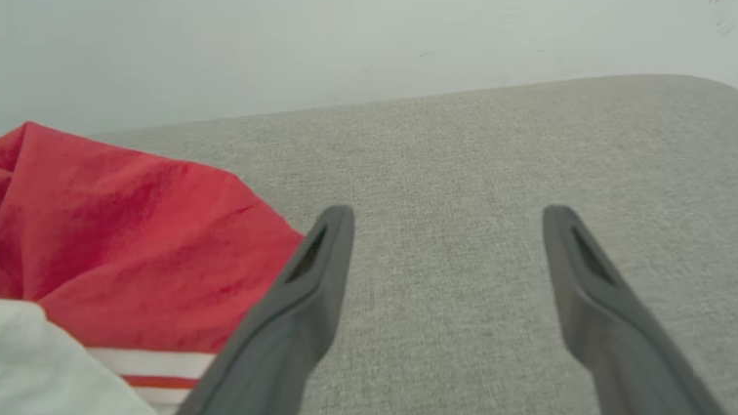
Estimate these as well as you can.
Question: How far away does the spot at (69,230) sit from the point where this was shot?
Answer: About 0.191 m.

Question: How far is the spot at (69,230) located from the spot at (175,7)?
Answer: That's roughly 0.399 m.

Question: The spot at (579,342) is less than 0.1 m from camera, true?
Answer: yes

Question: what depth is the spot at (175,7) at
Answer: Close to 0.515 m.

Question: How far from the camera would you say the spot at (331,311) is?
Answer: Around 0.090 m.

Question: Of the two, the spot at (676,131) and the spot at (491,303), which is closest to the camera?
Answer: It looks like the spot at (491,303) is nearer.

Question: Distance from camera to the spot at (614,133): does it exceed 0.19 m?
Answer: yes

